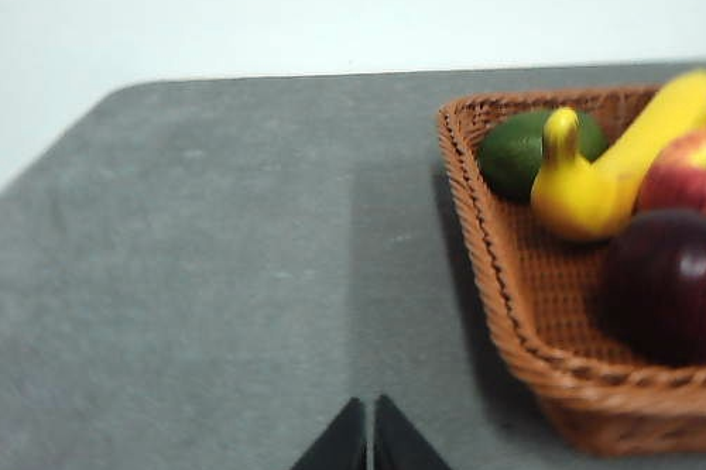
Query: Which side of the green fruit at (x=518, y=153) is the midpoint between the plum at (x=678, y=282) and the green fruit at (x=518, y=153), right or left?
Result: Right.
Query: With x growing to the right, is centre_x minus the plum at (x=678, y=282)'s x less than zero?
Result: Yes.
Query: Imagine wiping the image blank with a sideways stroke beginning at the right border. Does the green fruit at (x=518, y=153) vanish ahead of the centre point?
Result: Yes.
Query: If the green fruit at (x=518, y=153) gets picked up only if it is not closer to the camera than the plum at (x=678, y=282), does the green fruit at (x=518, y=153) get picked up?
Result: Yes.
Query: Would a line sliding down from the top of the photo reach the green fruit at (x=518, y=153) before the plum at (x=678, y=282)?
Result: Yes.
